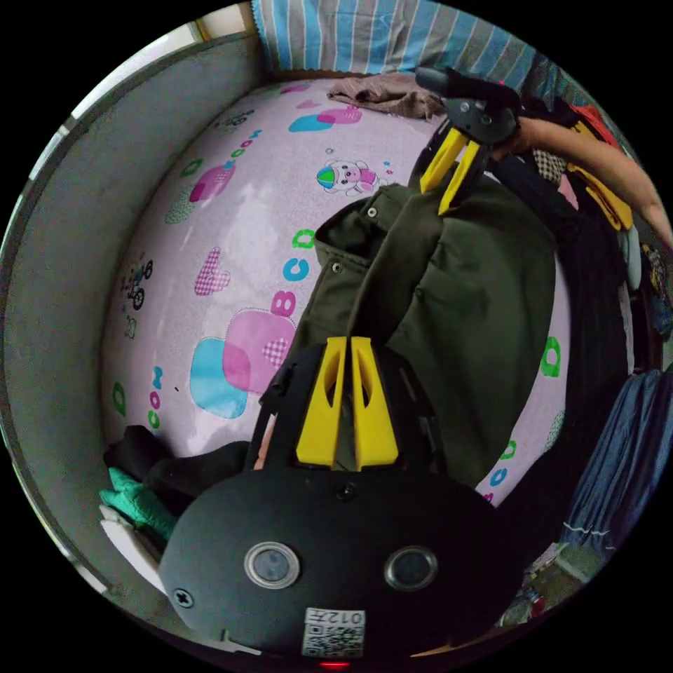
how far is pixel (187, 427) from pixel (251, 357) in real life 8.9 inches.
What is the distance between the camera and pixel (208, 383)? 12.4 inches.
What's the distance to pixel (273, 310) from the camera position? 12.4 inches.
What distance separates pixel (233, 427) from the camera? 12.2 inches.
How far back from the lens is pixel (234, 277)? 12.7 inches.
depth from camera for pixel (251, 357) 12.3 inches.
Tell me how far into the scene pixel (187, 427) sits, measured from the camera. 12.3 inches.
